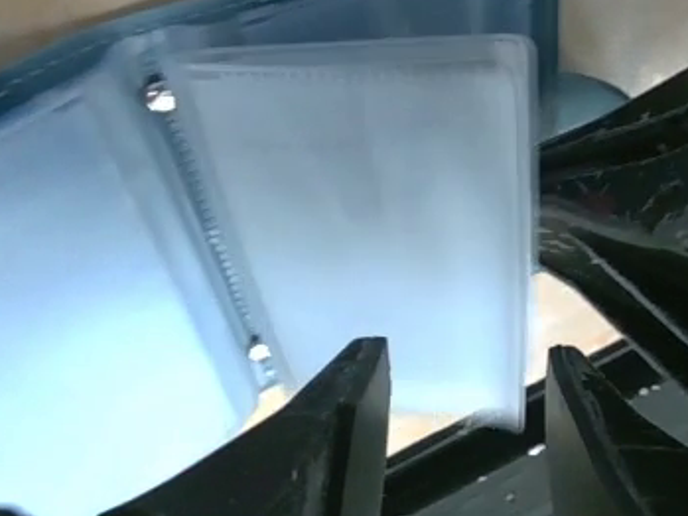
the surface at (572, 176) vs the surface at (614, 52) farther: the surface at (614, 52)
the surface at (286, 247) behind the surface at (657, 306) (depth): 2.3 centimeters
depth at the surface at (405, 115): 13.9 centimeters
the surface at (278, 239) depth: 16.7 centimeters
